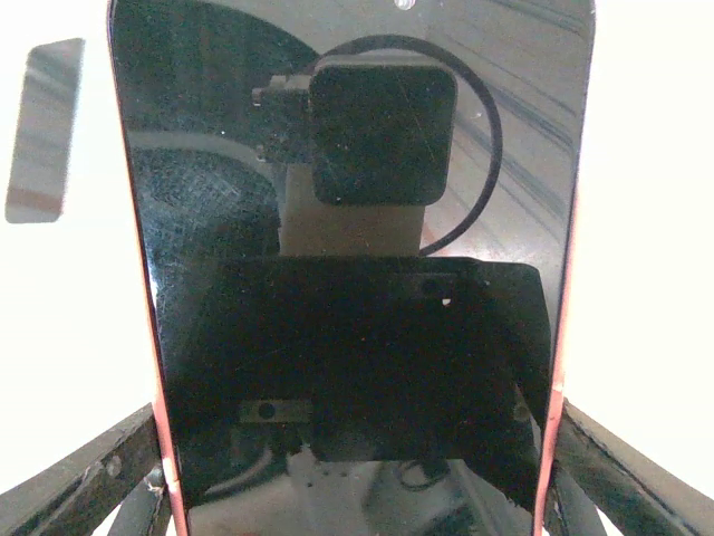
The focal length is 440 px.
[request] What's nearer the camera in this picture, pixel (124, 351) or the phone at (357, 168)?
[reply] the phone at (357, 168)
